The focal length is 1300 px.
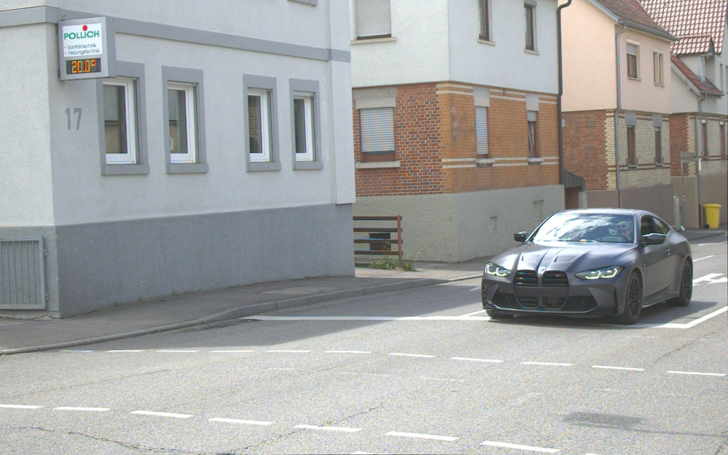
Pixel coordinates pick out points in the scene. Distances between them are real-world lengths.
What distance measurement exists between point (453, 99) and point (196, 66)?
11419mm

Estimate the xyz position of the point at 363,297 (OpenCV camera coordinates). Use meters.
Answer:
(0.03, 1.23, 21.49)

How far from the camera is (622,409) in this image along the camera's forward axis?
376 inches

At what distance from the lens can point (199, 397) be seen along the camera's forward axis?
33.4ft

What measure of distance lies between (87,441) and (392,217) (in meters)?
23.8

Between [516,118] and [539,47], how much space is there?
10.5 ft

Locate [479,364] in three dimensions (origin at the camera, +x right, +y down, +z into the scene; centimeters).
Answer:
(111, 132, 1219)

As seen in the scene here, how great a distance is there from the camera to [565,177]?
1505 inches

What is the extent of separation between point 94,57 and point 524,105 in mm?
19111

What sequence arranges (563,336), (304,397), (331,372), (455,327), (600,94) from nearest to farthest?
(304,397) → (331,372) → (563,336) → (455,327) → (600,94)

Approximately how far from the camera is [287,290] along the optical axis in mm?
21605

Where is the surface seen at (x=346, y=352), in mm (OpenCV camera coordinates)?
(-156, 1320, 13377)

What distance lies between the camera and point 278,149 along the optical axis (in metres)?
23.3

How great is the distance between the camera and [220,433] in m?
8.45

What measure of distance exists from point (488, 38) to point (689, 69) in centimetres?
2628

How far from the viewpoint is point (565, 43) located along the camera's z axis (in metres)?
38.3

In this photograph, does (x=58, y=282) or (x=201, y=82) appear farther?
(x=201, y=82)

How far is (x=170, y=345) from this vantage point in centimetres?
1504

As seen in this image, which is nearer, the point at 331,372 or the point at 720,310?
the point at 331,372

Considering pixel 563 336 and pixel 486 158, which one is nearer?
pixel 563 336

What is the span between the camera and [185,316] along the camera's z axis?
17.9 m

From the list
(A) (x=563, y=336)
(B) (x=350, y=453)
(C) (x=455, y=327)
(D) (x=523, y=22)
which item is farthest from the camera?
(D) (x=523, y=22)

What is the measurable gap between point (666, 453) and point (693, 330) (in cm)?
773
